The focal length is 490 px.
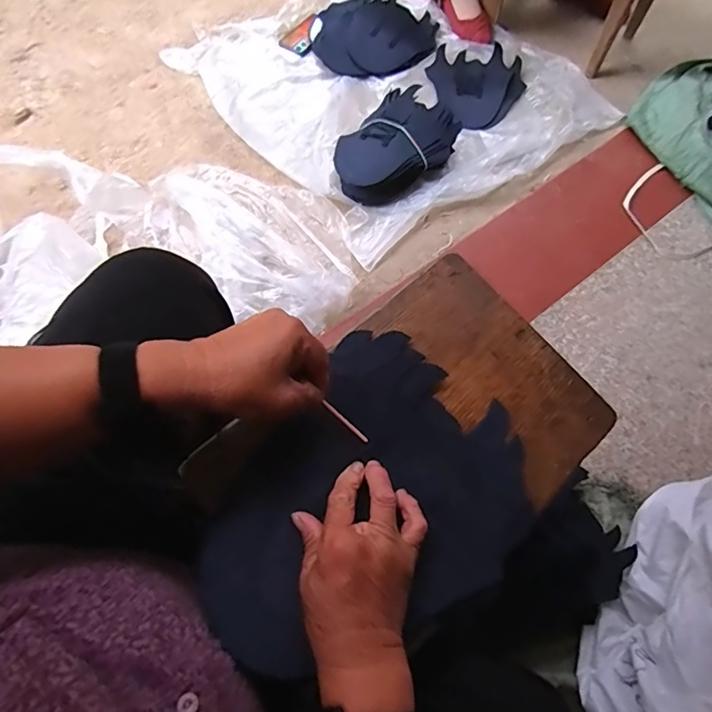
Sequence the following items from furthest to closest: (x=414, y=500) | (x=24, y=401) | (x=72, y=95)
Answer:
(x=72, y=95)
(x=414, y=500)
(x=24, y=401)

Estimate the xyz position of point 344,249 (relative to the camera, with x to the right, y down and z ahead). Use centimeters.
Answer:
(-2.4, -21.4, 98.5)

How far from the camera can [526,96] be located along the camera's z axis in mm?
1191

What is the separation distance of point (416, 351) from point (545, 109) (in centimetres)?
100.2

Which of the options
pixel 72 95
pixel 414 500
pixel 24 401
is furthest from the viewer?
pixel 72 95

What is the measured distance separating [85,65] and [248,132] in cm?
46.1

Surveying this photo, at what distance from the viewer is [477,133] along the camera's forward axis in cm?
113.3

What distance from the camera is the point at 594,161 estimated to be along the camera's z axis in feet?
3.622

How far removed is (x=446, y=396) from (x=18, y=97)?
125.2 cm

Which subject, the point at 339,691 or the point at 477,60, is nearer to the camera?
the point at 339,691

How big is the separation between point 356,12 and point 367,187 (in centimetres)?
57.1

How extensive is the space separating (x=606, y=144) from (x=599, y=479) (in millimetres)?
768

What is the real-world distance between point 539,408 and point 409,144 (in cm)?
71.0

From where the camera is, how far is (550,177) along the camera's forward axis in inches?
42.84

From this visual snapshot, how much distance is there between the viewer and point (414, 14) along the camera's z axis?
1.265 m

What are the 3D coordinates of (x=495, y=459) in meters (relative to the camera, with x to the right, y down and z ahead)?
(0.124, 0.091, 0.432)

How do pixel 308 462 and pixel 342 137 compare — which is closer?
pixel 308 462

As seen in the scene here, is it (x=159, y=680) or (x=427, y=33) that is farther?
(x=427, y=33)

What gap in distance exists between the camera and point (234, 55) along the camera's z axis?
1.197m

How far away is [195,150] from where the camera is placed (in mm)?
1090

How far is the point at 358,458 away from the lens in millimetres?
404

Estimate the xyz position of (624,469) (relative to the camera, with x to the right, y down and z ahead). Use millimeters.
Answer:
(485, 205, 882)

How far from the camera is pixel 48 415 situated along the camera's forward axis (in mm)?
281
